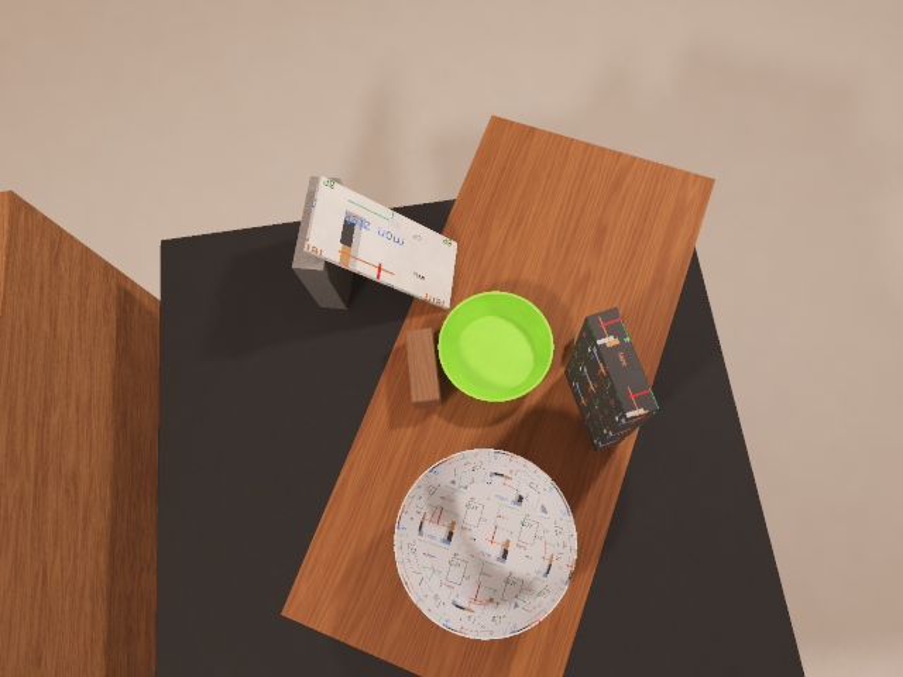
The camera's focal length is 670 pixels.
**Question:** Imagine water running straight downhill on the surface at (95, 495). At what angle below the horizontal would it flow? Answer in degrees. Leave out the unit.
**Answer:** 90

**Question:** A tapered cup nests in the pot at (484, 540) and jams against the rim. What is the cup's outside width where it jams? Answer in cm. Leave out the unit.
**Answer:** 17.4

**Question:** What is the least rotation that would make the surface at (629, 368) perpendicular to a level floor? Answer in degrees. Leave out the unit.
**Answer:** 90

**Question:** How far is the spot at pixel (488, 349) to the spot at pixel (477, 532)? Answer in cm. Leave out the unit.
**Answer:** 20.8

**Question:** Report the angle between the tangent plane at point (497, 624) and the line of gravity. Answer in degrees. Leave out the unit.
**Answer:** 15

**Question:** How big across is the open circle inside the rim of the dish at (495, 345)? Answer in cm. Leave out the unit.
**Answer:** 12.5

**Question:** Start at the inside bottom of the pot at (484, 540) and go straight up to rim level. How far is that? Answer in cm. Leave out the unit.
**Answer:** 8.8

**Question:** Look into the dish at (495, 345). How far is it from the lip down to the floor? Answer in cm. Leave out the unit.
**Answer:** 3.1

